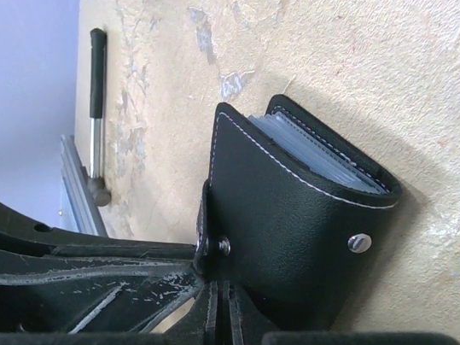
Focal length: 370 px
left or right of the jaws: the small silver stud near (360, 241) right
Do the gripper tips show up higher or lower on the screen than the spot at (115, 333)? higher
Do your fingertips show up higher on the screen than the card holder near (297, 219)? no
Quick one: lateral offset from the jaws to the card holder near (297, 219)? right 0.9 inches
